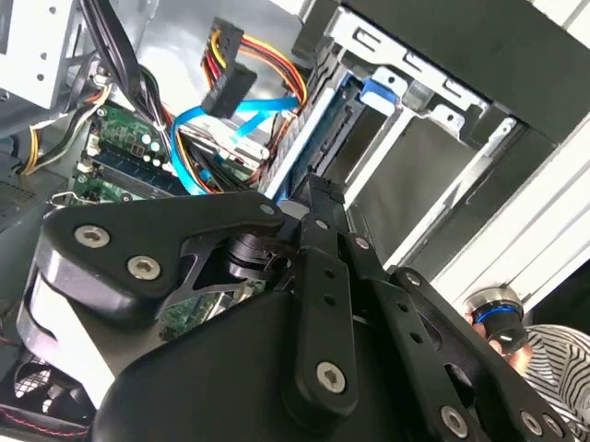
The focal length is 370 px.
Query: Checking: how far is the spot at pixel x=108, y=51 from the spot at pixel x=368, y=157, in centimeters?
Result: 16.4 cm
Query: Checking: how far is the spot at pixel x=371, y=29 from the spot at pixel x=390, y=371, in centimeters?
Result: 13.1 cm
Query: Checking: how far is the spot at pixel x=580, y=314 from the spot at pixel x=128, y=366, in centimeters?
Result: 82.4 cm
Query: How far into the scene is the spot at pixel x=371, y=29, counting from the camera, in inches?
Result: 5.8 in
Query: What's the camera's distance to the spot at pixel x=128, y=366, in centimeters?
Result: 5.8 cm
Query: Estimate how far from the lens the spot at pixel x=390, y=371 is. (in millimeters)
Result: 79 mm
